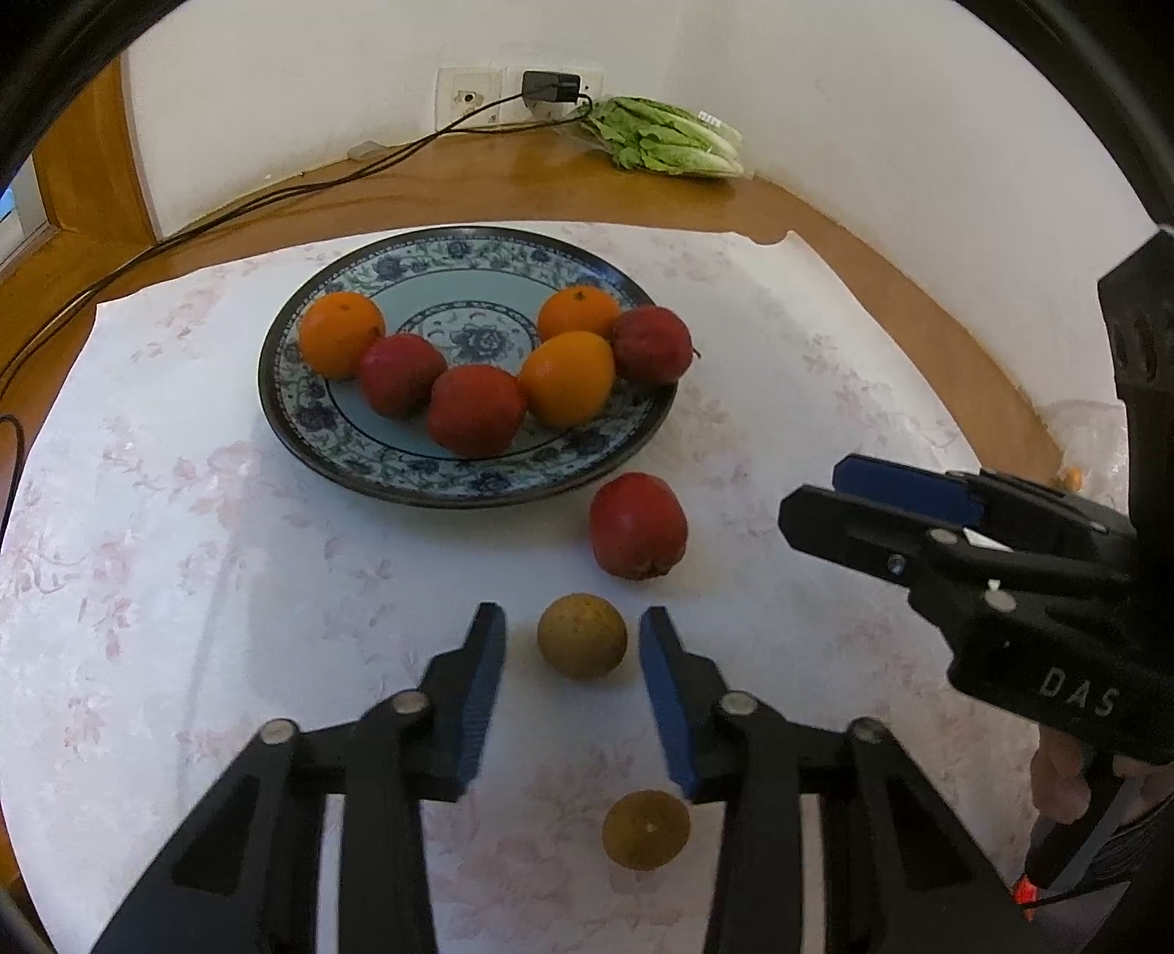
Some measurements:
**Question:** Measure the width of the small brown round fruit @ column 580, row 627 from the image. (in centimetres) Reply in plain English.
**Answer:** Measured across, the small brown round fruit @ column 580, row 627 comes to 2.4 centimetres.

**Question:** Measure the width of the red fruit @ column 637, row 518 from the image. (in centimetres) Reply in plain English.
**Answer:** Measured across, the red fruit @ column 637, row 518 comes to 2.9 centimetres.

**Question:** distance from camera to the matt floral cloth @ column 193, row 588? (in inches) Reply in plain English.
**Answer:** The depth of the matt floral cloth @ column 193, row 588 is 4.5 inches.

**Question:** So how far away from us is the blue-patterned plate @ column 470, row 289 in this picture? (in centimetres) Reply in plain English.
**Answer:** The blue-patterned plate @ column 470, row 289 sits 20.3 centimetres from the camera.

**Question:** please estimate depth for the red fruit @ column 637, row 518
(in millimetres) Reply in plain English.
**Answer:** From where the picture was taken, the red fruit @ column 637, row 518 is about 126 millimetres away.

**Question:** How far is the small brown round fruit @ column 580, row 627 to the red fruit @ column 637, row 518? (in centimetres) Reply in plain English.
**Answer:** The actual distance between the small brown round fruit @ column 580, row 627 and the red fruit @ column 637, row 518 is close to 3.5 centimetres.

